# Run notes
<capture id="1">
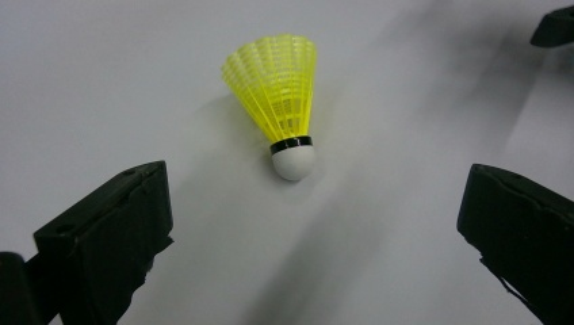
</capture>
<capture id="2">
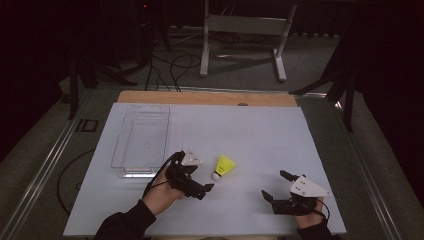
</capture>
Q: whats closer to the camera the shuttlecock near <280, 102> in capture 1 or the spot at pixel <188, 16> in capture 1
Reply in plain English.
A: The nearer one is the shuttlecock near <280, 102> in capture 1.
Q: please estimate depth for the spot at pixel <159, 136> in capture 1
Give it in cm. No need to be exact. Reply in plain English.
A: It's roughly 20cm from the lens.
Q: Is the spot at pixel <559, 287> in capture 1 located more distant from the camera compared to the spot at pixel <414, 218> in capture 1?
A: No
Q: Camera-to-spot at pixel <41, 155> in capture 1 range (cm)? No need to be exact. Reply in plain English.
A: The camera is 19cm from the spot at pixel <41, 155> in capture 1.
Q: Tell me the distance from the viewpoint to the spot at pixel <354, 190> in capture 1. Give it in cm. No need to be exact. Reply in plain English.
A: I'd say 19cm.
